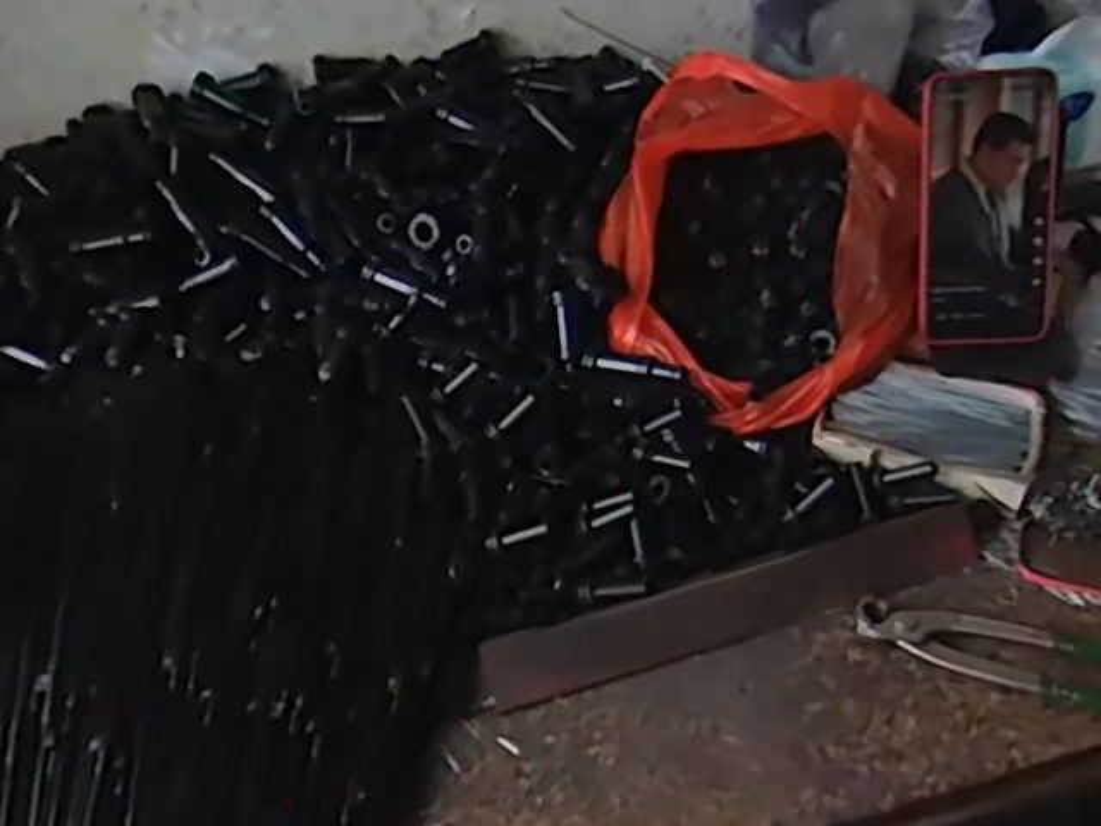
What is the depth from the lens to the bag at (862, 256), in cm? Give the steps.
Edges: (738, 57), (738, 435)
Physical size across the view ≈ 24.9 cm
Size in the image = 435 - 57 = 378 px
Focal length ≈ 1030 px
Distance = focal length · physical size / size in the image = 1030 · 24.9 / 378 = 67.8 cm
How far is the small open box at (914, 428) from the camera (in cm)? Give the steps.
Edges: (832, 402), (1039, 459)
Physical size across the view ≈ 13.4 cm
Size in the image = √((1039 - 832)² + (459 - 402)²) = 215 px
Distance = focal length · physical size / size in the image = 1030 · 13.4 / 215 = 64.2 cm
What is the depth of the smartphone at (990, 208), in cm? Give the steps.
Edges: (992, 70), (987, 345)
Physical size across the view ≈ 16.8 cm
Size in the image = √((992 - 987)² + (345 - 70)²) = 275 px
Distance = focal length · physical size / size in the image = 1030 · 16.8 / 275 = 62.9 cm
